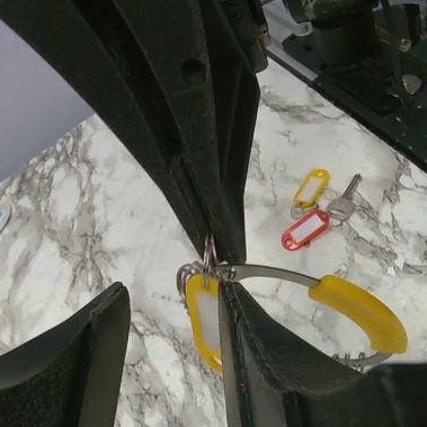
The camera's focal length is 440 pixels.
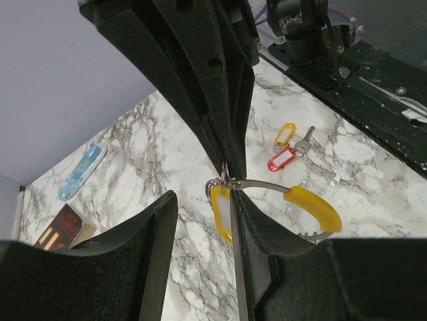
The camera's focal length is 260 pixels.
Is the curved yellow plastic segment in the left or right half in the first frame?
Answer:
Right
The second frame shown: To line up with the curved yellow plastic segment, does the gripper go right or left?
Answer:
Right
